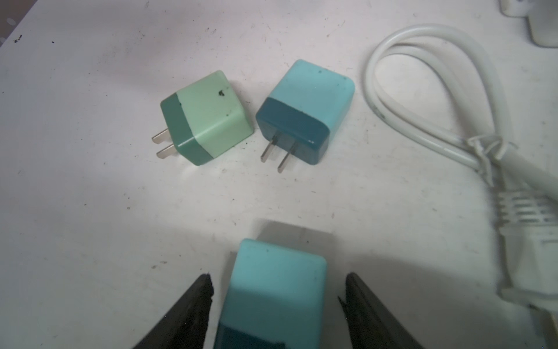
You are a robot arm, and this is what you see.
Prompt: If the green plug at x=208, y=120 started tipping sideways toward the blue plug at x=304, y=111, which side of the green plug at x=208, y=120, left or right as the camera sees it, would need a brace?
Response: right

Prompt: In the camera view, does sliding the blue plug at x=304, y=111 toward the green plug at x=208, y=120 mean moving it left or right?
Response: left

